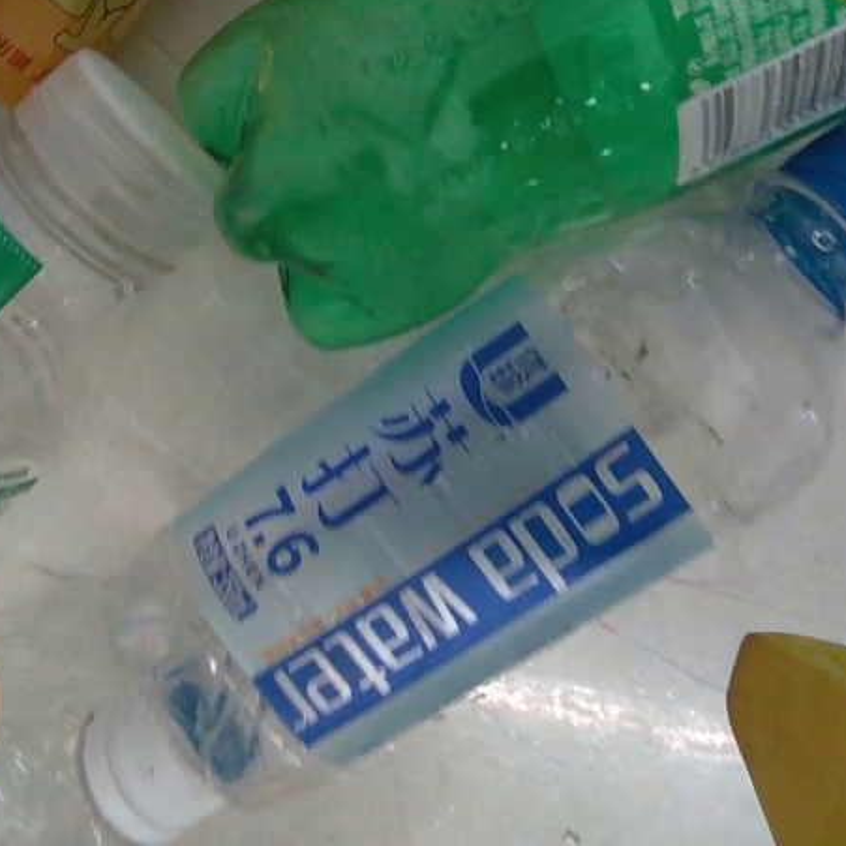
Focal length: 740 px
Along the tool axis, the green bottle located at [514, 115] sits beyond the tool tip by 0.048 metres.
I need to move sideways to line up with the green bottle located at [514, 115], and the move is 0.023 metres right.
